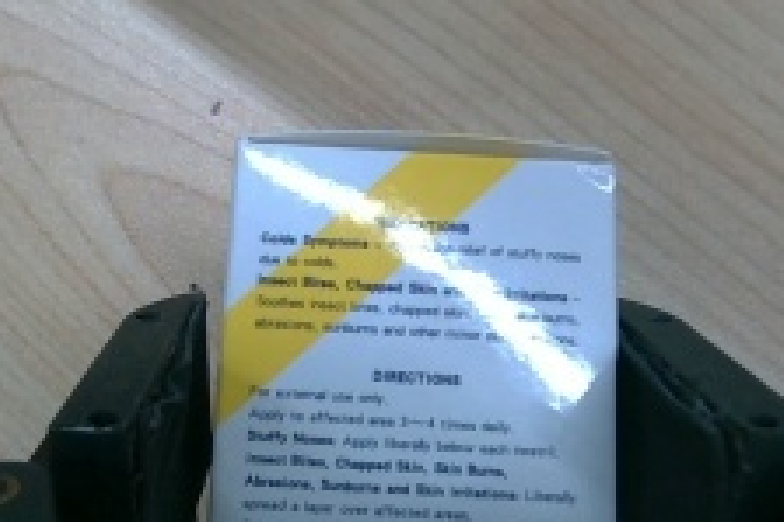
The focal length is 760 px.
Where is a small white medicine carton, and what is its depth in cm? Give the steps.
Pixel: (411, 422)
Edge pixels: (219, 407), (614, 422)
Size in the image = √((614 - 219)² + (422 - 407)²) = 395 px
Actual size ≈ 4.3 cm
Distance from the camera = focal length × actual size / size in the image = 760 × 4.3 / 395 = 8.3 cm
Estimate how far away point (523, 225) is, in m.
0.086
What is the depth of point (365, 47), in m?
0.140
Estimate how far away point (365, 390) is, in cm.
8.3
